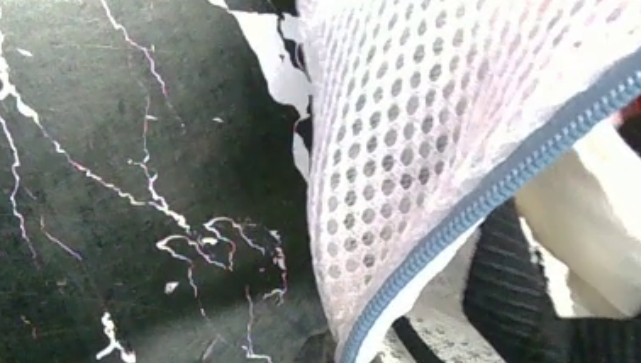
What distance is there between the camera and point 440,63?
0.117m

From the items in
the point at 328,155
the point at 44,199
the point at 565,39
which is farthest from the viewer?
the point at 44,199

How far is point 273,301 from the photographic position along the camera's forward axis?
0.672 feet

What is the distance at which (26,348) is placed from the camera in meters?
0.176

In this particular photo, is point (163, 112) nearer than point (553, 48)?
No

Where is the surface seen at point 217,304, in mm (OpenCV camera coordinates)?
(-28, 33, 197)

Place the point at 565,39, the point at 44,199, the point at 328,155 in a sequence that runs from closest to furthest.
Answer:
the point at 565,39
the point at 328,155
the point at 44,199

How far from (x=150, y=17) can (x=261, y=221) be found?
0.058 meters

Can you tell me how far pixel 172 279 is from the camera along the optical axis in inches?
7.48

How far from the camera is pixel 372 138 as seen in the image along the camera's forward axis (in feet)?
0.399

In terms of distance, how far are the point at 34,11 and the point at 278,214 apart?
0.077 metres

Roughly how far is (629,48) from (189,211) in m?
0.124

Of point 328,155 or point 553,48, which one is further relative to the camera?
point 328,155

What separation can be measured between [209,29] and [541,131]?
109mm

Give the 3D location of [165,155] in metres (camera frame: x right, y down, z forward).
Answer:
(-0.038, -0.006, 0.185)

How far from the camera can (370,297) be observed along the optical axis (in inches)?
4.36

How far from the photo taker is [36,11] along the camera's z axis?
16.7 centimetres

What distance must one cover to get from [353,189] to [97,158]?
0.267 feet

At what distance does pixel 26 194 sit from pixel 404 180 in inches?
3.84

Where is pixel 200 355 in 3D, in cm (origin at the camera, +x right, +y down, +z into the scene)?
(-3.2, 4.7, 19.7)

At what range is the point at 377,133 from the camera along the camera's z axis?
0.396ft

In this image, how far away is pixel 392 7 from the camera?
5.04 inches

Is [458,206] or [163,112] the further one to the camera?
[163,112]
